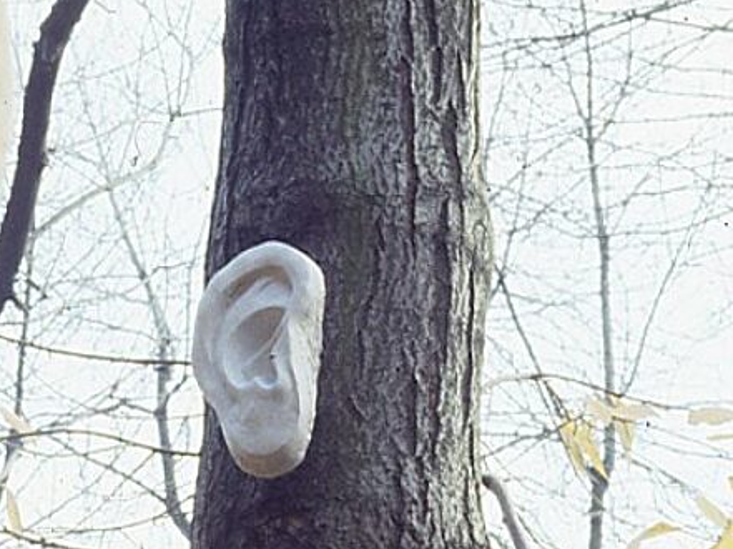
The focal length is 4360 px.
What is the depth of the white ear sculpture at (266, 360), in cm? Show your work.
Endpoints: (270, 241), (248, 475)
Actual size ≈ 20.9 cm
Size in the image = √((270 - 248)² + (475 - 241)²) = 235 px
Distance from the camera = focal length · actual size / size in the image = 4360 · 20.9 / 235 = 387.8 cm
